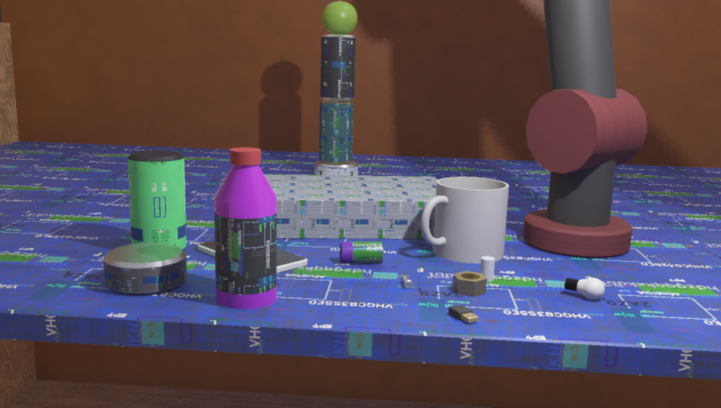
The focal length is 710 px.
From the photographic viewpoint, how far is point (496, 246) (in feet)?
2.877

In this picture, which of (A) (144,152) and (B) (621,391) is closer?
(A) (144,152)

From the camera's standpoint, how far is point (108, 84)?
175.4 centimetres

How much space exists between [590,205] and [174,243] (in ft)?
1.740

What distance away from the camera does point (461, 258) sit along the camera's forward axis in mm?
871

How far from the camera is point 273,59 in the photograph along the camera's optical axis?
1713mm

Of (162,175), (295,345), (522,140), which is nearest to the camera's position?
(295,345)

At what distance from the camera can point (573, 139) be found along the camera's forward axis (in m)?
0.887

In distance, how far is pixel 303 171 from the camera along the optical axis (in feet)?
4.869

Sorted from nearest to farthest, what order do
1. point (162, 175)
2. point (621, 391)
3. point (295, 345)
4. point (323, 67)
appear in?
point (295, 345), point (162, 175), point (323, 67), point (621, 391)

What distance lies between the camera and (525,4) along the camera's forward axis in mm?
1646

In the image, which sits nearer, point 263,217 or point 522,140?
point 263,217

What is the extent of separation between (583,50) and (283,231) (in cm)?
45.4

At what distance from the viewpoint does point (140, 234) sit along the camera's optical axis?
2.791 ft

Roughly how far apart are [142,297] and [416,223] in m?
0.394

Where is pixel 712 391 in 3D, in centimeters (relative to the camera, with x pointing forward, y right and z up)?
(181.3, 90.2, -48.1)

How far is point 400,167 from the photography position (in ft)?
5.129

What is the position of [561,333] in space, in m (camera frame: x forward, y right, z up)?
(0.658, 0.187, -0.121)

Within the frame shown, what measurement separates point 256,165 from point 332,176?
442 mm

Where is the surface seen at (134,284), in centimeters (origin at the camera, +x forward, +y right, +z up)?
(71.7, -22.9, -8.1)

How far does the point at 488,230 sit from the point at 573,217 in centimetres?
13.8

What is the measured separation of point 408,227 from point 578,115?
0.871ft
